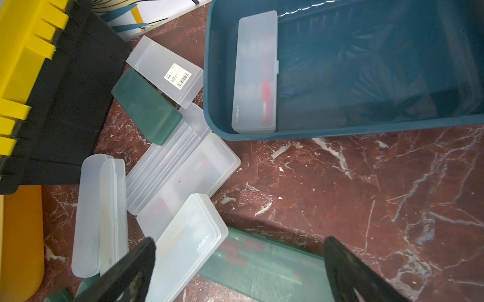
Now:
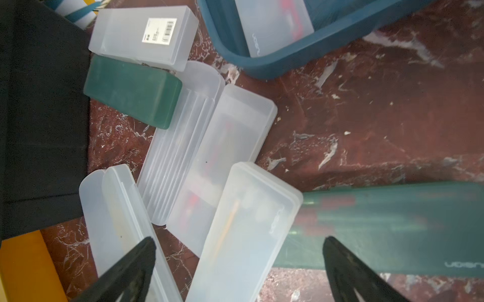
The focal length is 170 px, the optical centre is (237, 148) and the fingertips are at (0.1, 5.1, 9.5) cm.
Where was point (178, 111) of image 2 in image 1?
[172, 134]
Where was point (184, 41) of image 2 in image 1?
[191, 91]
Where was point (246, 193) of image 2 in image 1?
[193, 216]
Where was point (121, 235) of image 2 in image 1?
[102, 211]
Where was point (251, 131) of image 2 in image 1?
[216, 171]
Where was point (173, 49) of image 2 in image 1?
[182, 94]
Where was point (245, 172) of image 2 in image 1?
[196, 202]
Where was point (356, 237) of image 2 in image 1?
[255, 273]
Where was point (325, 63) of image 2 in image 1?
[282, 143]
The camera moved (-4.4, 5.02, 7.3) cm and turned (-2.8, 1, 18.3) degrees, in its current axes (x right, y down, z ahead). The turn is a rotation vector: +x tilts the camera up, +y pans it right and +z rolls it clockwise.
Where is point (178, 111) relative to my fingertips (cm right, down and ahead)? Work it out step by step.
Match in image 1: (172, 134)
Lens distortion: small
Without the rotation = (172, 134) rotated by (2.8, -1, -18.3) degrees = (166, 147)
Parallax in y = 147 - 111 = 36 px
Pixels from centre = 147 - 148 = -1 px
Depth = (focal length * move down - pixels from centre * move ahead) / parallax = (170 * 5.02 - (-1) * 7.3) / 36 = (853.4 - (-7.3)) / 36 = 860.7 / 36 = 23.9 cm
Right of the camera: about -8.3 cm
Down from the camera: about -4.9 cm
Offset = (right, down, depth) - fingertips = (-8.3, -4.9, 23.9) - (0.1, 5.1, 9.5) = (-8.4, -10.0, 14.4) cm
Between the fingers? no
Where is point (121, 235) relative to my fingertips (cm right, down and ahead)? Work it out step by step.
Match in image 1: (102, 211)
Lens distortion: small
Without the rotation = (102, 211) rotated by (2.8, -1, -18.3) degrees = (125, 242)
Parallax in y = 242 - 235 = 7 px, too small to triangulate
Depth: about 24.0 cm
Right of the camera: about -16.4 cm
Down from the camera: about 11.5 cm
Offset = (right, down, depth) - fingertips = (-16.4, 11.5, 24.0) - (0.1, 5.1, 9.5) = (-16.5, 6.4, 14.5) cm
Between the fingers? no
